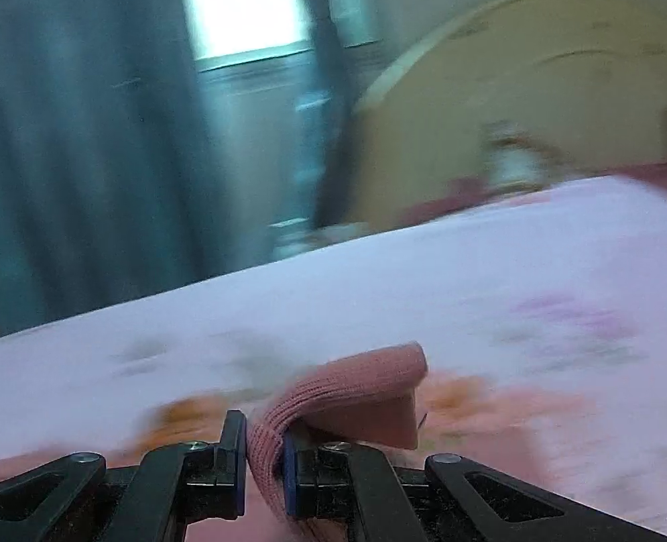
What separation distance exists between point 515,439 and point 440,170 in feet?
4.043

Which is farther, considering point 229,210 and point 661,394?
point 229,210

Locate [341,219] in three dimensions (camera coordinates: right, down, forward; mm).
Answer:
(23, -142, 1366)

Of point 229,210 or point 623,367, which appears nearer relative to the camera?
point 623,367

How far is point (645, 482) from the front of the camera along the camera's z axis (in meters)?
0.236

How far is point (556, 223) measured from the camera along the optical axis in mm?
538

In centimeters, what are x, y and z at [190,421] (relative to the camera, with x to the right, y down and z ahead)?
(-10.4, 11.1, 34.5)

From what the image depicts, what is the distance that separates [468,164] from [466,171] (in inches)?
0.84

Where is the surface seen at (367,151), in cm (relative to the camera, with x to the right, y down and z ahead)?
(10.0, -33.0, 136.5)

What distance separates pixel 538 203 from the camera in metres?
0.591

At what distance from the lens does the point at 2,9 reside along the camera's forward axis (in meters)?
0.951

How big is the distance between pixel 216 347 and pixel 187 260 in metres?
0.956

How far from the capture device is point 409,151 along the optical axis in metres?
1.396

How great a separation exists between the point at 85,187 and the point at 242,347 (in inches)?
40.14

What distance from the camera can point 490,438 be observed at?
0.968 feet

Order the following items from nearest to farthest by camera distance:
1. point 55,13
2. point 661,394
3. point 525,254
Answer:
point 661,394
point 525,254
point 55,13

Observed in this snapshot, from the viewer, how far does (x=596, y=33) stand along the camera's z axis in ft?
4.415

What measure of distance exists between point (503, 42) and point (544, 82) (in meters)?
0.182

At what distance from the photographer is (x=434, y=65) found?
1.316 m

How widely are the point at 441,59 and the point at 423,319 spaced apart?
1.122 metres

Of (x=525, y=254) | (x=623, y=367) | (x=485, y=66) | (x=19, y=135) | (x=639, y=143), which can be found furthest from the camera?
(x=639, y=143)

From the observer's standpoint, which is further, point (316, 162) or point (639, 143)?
point (639, 143)

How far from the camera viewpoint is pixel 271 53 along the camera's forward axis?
1288 mm
